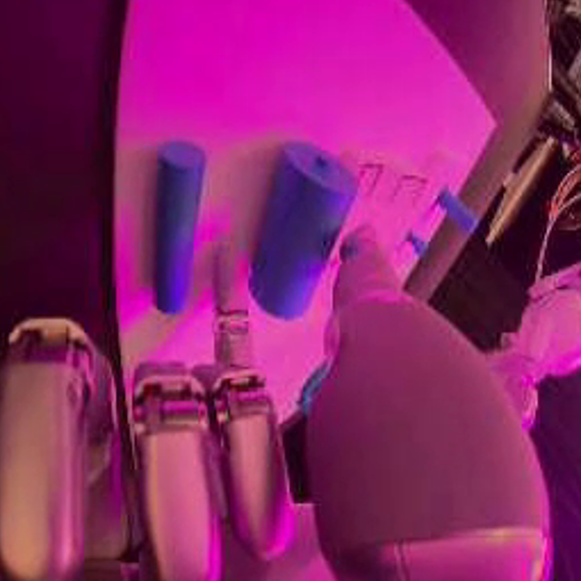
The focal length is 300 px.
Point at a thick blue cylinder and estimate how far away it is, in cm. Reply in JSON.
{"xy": [301, 231], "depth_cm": 11.5}
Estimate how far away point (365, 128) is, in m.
0.145
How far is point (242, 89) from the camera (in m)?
0.090
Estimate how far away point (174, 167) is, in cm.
7.7
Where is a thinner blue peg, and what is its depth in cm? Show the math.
Position in the image: (176, 226)
Edges: (173, 313), (181, 143)
Apparent size = √((181 - 173)² + (313 - 143)²) = 170 px
True size ≈ 5.0 cm
Depth = focal length × true size / apparent size = 300 × 5.0 / 170 = 8.8 cm
